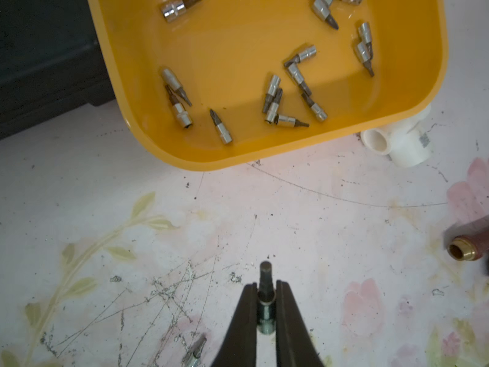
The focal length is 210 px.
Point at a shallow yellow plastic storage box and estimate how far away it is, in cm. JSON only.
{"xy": [229, 42], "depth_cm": 19.3}
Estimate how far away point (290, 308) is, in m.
0.076
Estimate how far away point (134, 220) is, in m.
0.191
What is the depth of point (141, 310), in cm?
19.7
